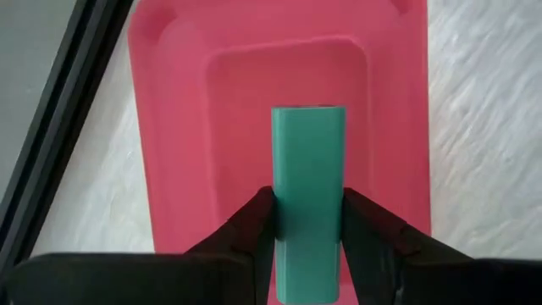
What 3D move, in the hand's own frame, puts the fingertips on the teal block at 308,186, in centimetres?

Right by 0.2 cm, up by 1.5 cm and back by 1.5 cm.

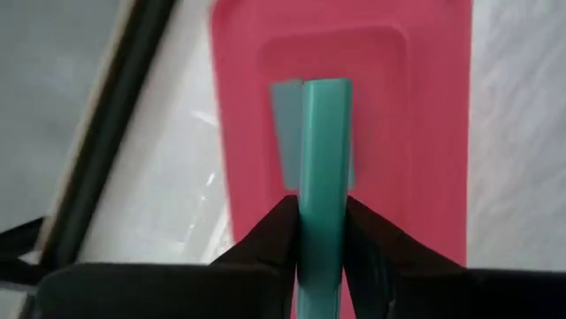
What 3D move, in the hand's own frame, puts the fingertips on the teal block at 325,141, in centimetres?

Right by 0.2 cm, up by 3.2 cm and back by 1.5 cm.

